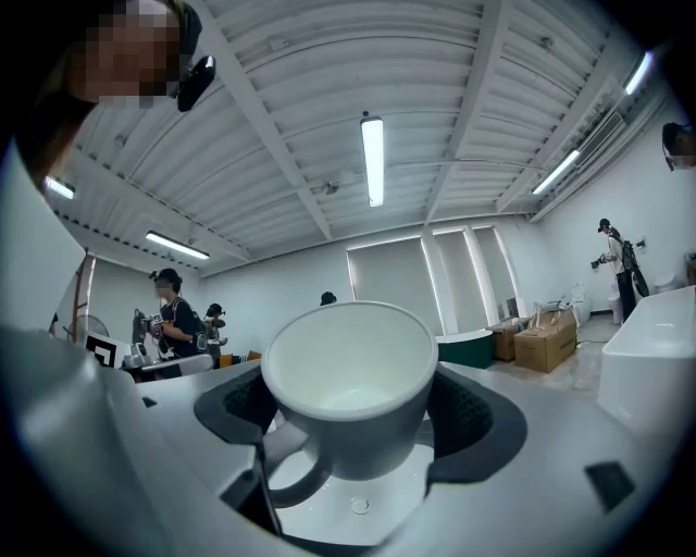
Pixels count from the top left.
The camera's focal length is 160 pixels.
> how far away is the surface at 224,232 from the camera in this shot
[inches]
107.6 inches.
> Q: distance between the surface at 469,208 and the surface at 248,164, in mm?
4245 millimetres.
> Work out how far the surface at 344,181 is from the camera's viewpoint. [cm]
183.1 centimetres.
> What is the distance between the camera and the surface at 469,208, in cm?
311.5 centimetres.
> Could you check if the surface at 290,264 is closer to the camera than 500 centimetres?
Yes.
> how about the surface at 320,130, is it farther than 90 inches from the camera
No.
